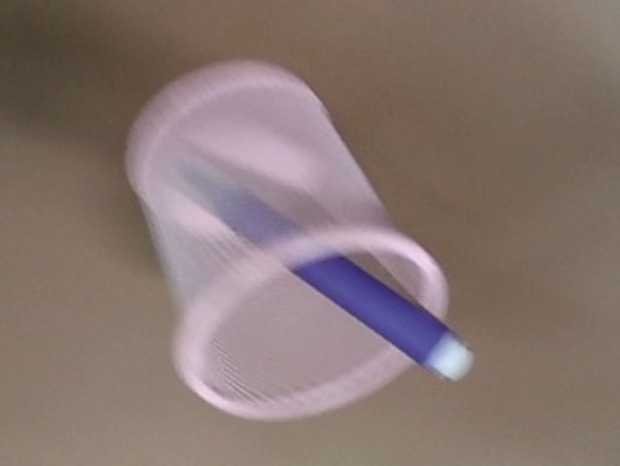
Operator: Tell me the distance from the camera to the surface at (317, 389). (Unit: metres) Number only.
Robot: 0.303
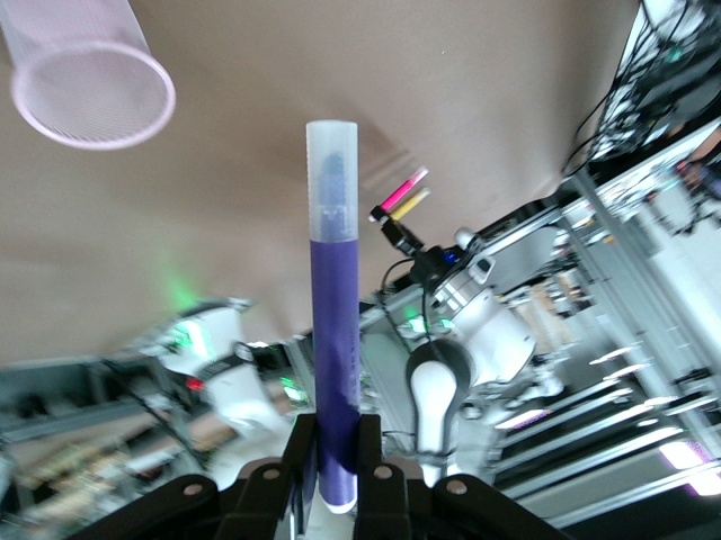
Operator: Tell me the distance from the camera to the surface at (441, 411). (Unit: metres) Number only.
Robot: 0.610
